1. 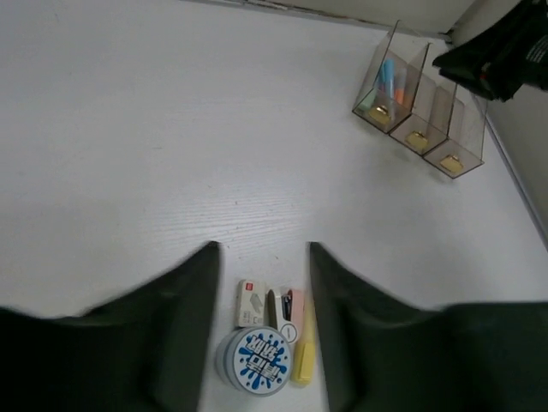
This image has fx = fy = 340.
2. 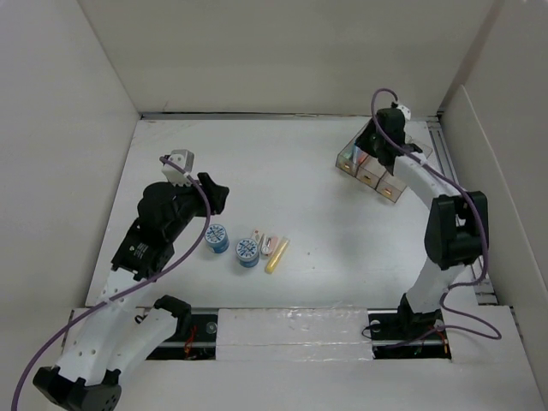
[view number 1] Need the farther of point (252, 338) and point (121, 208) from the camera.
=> point (121, 208)
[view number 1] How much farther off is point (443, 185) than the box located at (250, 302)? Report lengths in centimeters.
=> around 22.4 centimeters
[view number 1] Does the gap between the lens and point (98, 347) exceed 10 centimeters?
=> no
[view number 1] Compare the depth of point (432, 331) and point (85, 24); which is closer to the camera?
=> point (432, 331)
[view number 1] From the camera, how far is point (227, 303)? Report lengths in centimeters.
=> around 39.1 centimeters
